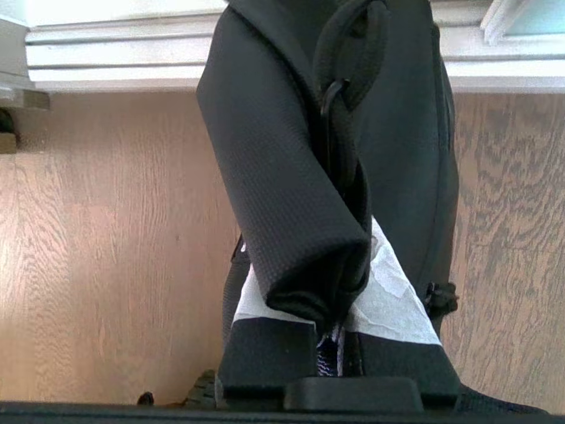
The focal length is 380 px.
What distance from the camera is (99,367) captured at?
0.880m

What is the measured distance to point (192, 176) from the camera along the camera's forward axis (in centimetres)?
72.5

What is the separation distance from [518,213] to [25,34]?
90.8 cm

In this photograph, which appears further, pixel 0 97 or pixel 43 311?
pixel 43 311

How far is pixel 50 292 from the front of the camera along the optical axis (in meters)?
0.885

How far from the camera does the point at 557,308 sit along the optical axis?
23.37 inches

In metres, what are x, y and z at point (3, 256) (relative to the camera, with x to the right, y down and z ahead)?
(-0.679, 0.108, 0.910)

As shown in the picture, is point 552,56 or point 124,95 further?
point 124,95

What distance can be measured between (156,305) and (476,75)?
71.2 cm

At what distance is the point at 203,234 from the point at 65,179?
0.345 meters

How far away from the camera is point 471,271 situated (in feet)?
2.018

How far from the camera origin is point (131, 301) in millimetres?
817

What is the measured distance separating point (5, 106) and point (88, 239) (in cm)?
32.7

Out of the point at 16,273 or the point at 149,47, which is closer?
the point at 149,47

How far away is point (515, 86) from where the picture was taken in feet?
1.749

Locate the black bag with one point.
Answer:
(279,176)

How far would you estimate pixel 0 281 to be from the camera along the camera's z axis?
36.56 inches

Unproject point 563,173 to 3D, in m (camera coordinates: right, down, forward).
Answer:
(0.421, -0.058, 0.562)
